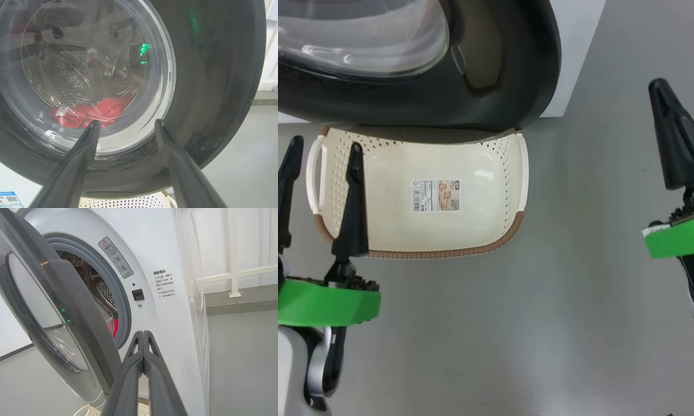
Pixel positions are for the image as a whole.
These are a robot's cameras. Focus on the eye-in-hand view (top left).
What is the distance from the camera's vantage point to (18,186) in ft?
1.16

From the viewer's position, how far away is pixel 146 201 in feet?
1.48

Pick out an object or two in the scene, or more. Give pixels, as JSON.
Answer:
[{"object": "door", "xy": [127, 122]}, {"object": "red clothes", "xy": [92, 112]}]

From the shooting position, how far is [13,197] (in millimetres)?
369

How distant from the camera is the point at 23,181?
1.133ft
